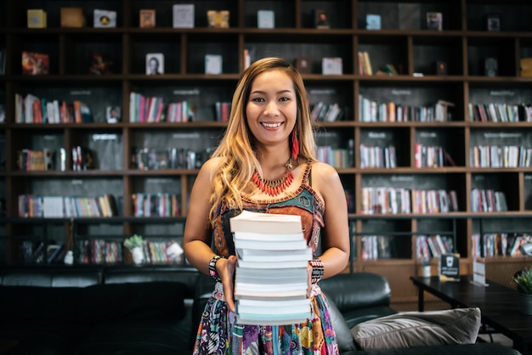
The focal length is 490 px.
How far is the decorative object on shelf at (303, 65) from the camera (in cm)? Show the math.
Opposite edges: (295, 65), (311, 65)
Real size ≈ 16.2 cm
Size in the image = 311 − 295 = 16 px
Distance from the camera = focal length × real size / size in the image = 490 × 16.2 / 16 = 496.1 cm
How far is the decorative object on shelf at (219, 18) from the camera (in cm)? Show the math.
Opposite edges: (207, 19), (229, 19)
Real size ≈ 21.0 cm
Size in the image = 229 − 207 = 22 px
Distance from the camera = focal length × real size / size in the image = 490 × 21.0 / 22 = 467.7 cm
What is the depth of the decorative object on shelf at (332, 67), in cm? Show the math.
Opposite edges: (321, 66), (342, 66)
Real size ≈ 20.3 cm
Size in the image = 342 − 321 = 21 px
Distance from the camera = focal length × real size / size in the image = 490 × 20.3 / 21 = 473.7 cm
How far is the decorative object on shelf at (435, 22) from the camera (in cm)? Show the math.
Opposite edges: (434, 11), (434, 29)
Real size ≈ 17.9 cm
Size in the image = 29 − 11 = 18 px
Distance from the camera = focal length × real size / size in the image = 490 × 17.9 / 18 = 487.3 cm
